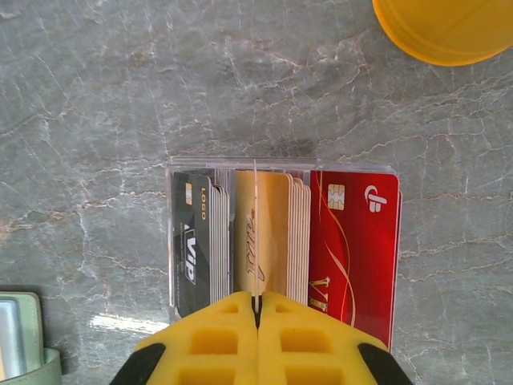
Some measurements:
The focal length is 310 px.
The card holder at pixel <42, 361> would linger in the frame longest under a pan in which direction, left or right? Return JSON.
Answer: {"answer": "left"}
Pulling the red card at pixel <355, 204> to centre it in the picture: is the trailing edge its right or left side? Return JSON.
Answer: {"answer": "right"}
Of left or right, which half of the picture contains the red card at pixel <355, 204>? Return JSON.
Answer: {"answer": "right"}
